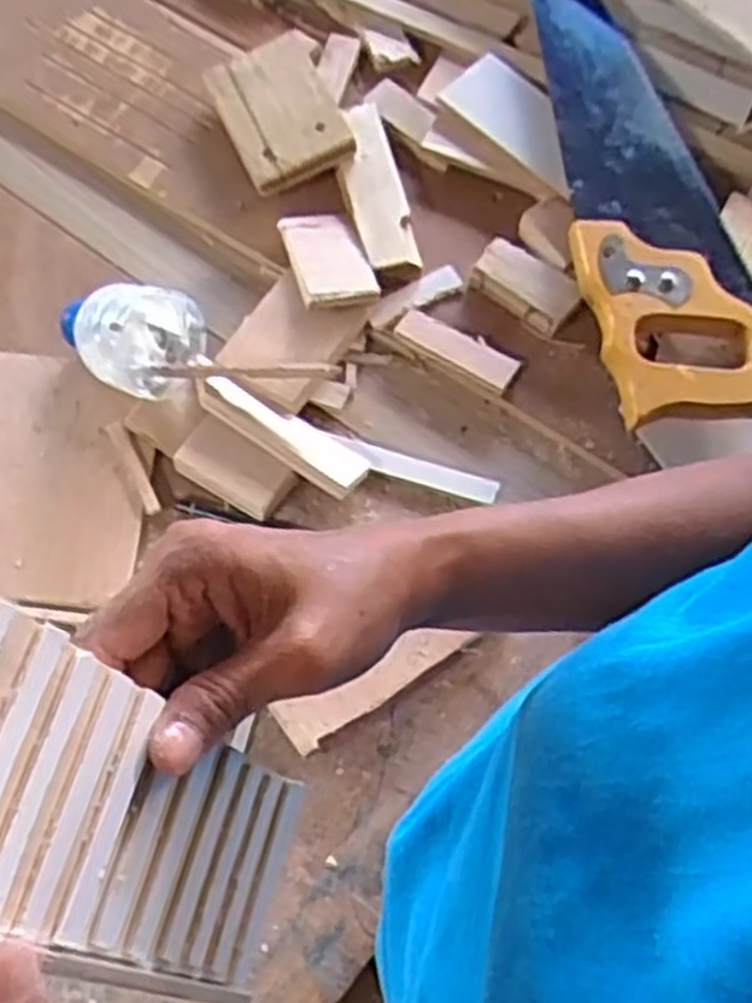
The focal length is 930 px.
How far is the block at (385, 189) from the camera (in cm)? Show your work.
Edges: (347, 108), (400, 276)
Actual span ≈ 11.8 cm
Span in the image = √((400 − 347)² + (276 − 108)²) = 176 px
Depth = focal length × actual span ÷ span in the image = 930 × 11.8 ÷ 176 = 62.4 cm
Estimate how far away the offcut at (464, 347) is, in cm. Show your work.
Edges: (396, 323), (513, 380)
Actual span ≈ 8.3 cm
Span in the image = √((513 − 396)² + (380 − 323)²) = 130 px
Depth = focal length × actual span ÷ span in the image = 930 × 8.3 ÷ 130 = 59.4 cm
